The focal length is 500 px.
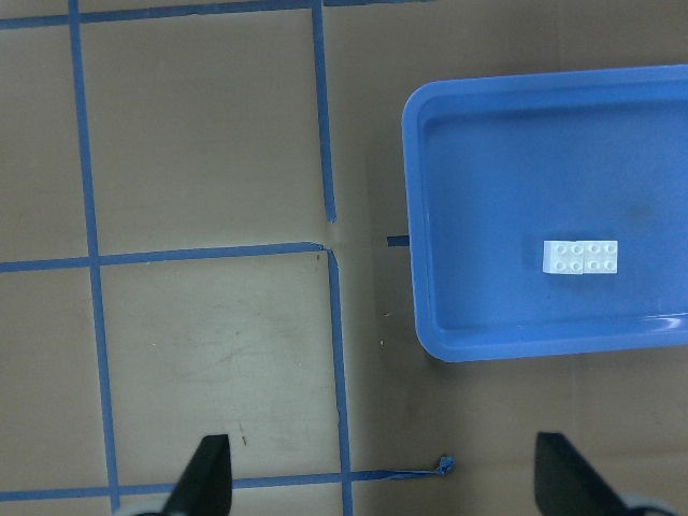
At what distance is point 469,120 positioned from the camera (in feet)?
1.62

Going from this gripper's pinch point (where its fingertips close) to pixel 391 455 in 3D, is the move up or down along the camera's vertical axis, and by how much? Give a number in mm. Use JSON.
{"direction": "down", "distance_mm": 146}

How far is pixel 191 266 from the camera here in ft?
1.66

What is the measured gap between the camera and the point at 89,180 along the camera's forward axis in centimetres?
50.2

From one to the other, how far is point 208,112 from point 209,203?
3.59 inches

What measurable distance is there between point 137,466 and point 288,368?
0.19 metres

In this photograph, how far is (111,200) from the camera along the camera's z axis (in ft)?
1.65

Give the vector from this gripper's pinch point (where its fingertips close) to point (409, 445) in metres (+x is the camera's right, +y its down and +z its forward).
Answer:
(0.050, 0.136, 0.352)

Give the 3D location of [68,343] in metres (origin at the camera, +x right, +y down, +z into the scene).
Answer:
(-0.288, 0.089, 0.509)

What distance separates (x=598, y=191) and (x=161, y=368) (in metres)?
0.48

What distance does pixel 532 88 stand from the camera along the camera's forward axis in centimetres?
46.1

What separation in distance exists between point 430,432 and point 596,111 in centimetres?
36.5

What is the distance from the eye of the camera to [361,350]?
50.8cm

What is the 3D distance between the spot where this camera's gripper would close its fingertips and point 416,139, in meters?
0.35

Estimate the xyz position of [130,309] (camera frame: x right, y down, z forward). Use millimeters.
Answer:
(-223, 53, 508)

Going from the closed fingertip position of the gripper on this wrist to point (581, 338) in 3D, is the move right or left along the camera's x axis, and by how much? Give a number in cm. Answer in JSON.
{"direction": "right", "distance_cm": 21.2}

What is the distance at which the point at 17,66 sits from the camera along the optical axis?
1.629 ft

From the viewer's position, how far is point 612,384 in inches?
20.03

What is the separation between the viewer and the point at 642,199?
19.62 inches

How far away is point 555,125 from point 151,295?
0.44 m

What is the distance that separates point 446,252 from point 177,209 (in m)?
0.28

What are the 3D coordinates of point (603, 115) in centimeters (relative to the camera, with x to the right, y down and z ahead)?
(25.4, -14.1, 49.4)
